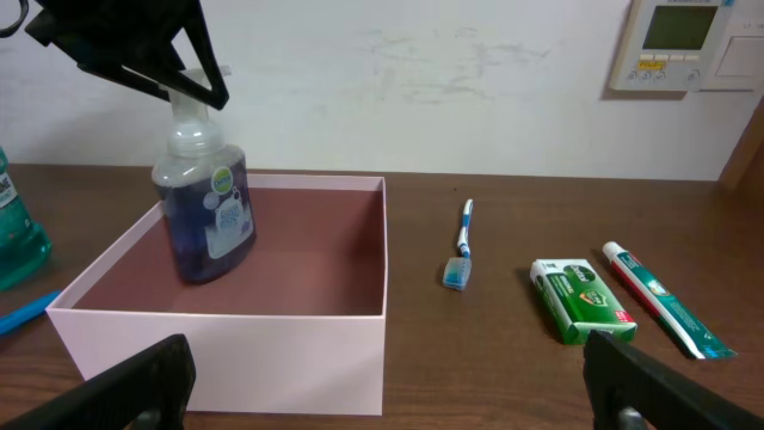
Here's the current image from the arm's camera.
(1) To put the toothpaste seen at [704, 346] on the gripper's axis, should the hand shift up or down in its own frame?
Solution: The gripper should go down.
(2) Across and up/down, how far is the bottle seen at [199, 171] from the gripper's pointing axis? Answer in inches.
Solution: It's 5.4 inches left and 0.9 inches down.
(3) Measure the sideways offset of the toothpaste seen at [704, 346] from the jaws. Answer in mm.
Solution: My estimate is 260 millimetres right.
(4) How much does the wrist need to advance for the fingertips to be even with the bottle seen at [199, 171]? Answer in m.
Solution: Still 0.208 metres.
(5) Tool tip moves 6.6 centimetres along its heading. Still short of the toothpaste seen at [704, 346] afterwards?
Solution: yep
